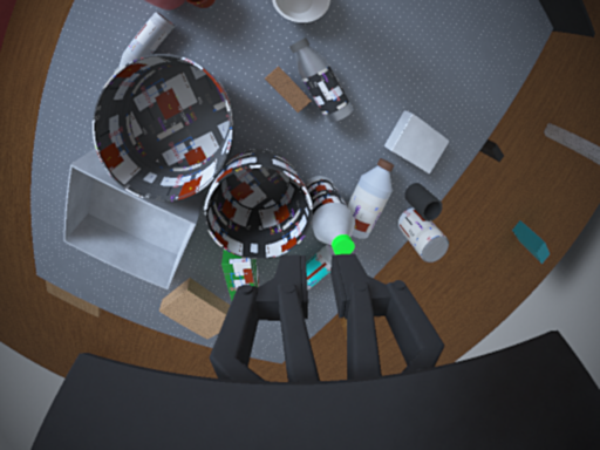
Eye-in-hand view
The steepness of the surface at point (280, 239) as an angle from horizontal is 88 degrees.
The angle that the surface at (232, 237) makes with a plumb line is 2 degrees.
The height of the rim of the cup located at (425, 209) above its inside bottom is 72 mm.
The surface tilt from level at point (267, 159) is 88 degrees.
